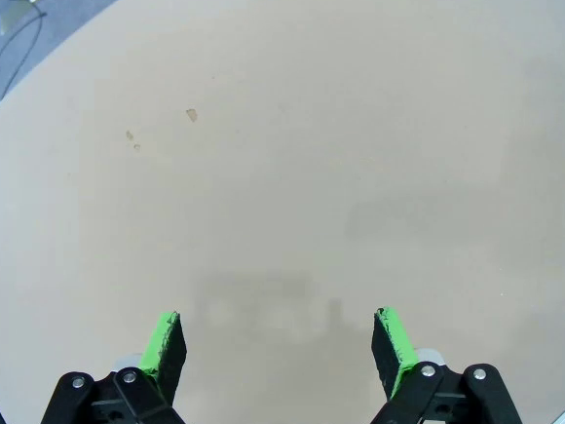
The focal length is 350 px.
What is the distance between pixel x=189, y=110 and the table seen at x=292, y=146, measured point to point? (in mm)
92 mm
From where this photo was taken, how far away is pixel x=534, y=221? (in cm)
23.5 cm
